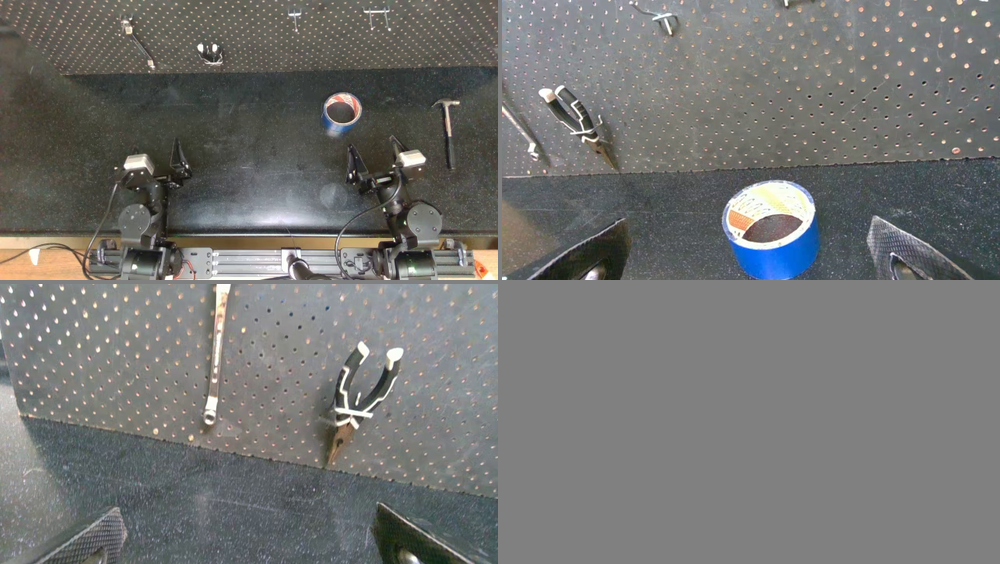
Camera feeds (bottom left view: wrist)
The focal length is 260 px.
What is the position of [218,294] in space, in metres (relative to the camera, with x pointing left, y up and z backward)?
(0.033, 0.142, -0.283)

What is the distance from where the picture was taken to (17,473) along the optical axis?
278 mm

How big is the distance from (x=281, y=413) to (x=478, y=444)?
26.2cm

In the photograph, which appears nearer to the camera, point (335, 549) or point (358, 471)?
point (335, 549)

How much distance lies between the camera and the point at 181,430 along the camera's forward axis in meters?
0.367

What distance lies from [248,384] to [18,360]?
0.310m

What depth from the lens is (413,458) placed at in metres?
0.362

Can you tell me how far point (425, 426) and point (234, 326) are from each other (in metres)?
0.276

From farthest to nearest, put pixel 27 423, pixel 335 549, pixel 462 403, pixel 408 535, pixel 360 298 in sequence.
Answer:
pixel 27 423, pixel 462 403, pixel 360 298, pixel 335 549, pixel 408 535

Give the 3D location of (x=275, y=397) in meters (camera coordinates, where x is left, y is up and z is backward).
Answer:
(-0.034, 0.034, -0.338)

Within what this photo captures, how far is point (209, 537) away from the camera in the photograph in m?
0.253

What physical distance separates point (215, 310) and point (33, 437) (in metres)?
0.291

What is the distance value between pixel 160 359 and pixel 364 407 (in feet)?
0.835

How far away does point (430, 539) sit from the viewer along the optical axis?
67mm

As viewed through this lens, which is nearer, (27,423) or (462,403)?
(462,403)

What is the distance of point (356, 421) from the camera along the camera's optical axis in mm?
311

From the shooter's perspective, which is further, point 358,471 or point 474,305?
point 358,471

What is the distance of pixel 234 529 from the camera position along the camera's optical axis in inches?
10.42

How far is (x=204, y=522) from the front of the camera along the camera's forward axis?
26.7cm

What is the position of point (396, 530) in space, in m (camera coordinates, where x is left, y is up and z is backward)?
(-0.043, -0.031, -0.077)

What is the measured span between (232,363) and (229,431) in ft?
0.311

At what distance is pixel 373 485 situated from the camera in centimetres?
36.2

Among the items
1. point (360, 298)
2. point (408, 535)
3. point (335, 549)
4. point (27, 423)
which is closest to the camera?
point (408, 535)
